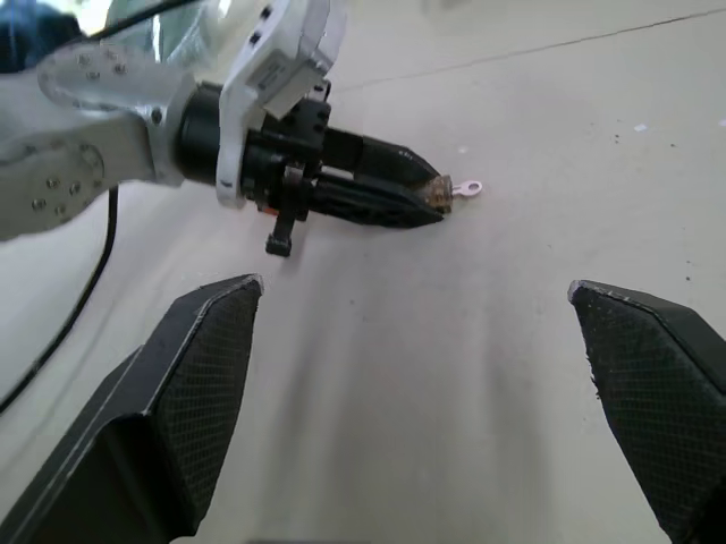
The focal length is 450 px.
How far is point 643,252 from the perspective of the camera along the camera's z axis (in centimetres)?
18.1

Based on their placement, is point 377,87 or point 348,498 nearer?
point 348,498

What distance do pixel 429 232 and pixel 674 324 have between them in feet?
0.52

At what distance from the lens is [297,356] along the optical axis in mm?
209

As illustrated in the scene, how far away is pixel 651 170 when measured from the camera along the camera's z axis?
8.00 inches

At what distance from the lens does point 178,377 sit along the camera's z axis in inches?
2.50

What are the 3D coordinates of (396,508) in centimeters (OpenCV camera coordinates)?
(1.4, 8.3, 15.5)

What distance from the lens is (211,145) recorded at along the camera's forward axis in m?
0.21

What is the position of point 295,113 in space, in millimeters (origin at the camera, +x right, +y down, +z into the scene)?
(-30, -77, 217)

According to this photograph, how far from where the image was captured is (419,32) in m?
0.36

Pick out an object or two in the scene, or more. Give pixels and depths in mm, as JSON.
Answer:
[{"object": "padlock", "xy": [440, 193], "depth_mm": 232}]

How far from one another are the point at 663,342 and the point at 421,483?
0.11 metres

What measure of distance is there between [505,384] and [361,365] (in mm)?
60

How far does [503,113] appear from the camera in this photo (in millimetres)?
263

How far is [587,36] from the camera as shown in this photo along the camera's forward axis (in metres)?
0.28

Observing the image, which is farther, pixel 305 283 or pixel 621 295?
pixel 305 283

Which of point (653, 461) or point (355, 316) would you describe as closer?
point (653, 461)
